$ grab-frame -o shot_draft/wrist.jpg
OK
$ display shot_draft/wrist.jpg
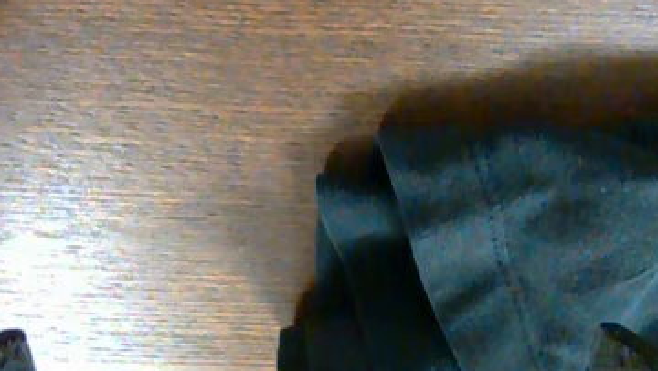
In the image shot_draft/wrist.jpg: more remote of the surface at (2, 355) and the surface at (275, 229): the surface at (275, 229)
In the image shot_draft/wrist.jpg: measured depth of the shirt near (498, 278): 156mm
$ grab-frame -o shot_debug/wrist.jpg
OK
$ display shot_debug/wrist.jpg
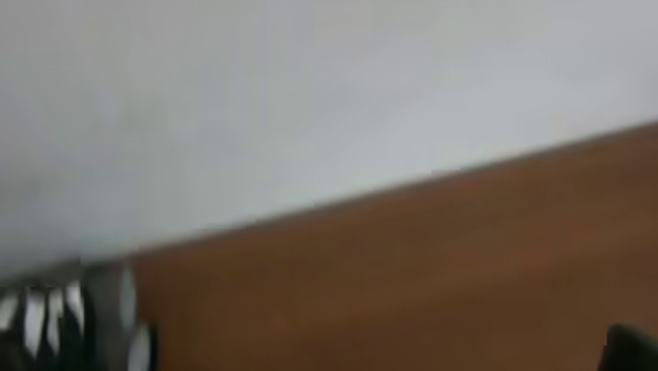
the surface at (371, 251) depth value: 627mm
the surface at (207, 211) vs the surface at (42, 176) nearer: the surface at (42, 176)
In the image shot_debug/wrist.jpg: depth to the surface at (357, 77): 557mm
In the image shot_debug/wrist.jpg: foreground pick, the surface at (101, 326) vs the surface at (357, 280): the surface at (101, 326)
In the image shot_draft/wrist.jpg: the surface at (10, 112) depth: 158mm
